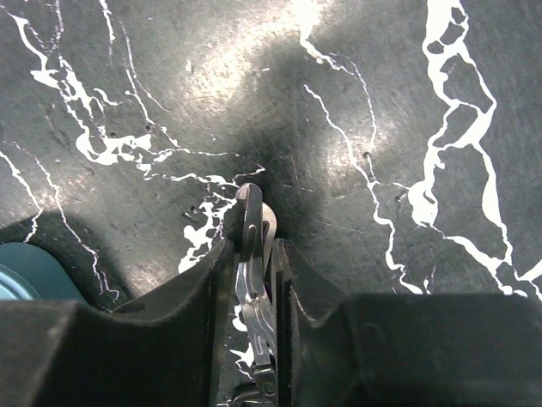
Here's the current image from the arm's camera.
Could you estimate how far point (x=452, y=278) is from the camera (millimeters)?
155 millimetres
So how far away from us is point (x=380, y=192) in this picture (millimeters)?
141 millimetres
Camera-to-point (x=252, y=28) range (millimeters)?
121 millimetres
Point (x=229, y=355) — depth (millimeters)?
176 millimetres
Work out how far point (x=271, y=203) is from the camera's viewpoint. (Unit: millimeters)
144 millimetres
